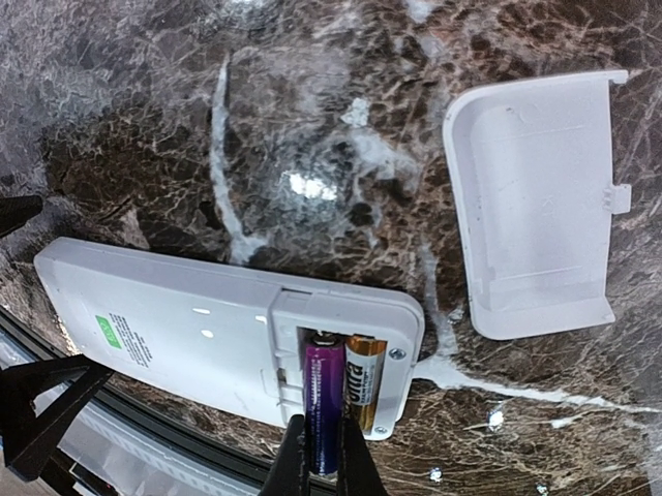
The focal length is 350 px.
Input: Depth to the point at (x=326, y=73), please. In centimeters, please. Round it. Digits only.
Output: 6
